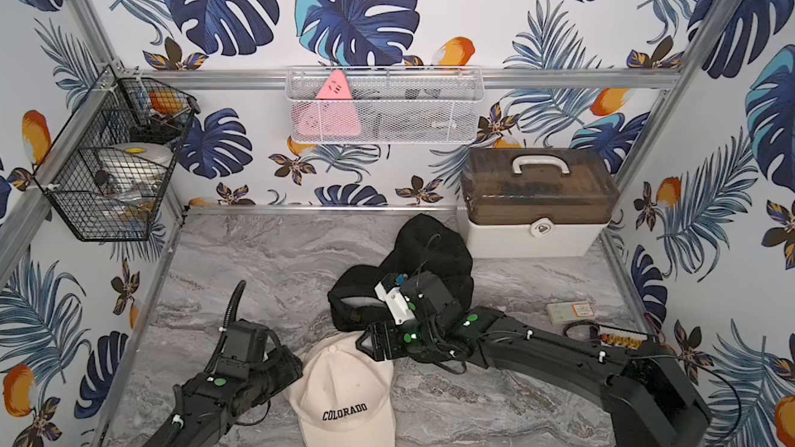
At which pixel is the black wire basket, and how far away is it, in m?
(107, 181), 0.858 m
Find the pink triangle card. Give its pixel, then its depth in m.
(333, 109), 0.937 m
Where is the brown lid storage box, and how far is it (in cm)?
(533, 202), 102.2 cm
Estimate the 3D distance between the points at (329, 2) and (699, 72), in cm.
76.2
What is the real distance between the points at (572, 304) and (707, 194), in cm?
34.2
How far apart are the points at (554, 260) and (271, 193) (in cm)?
77.3
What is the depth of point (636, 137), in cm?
108.1
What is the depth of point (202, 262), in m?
1.137
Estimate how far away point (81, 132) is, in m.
0.809
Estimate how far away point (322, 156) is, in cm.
114.6
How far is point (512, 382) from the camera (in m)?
0.927
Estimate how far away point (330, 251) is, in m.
1.145
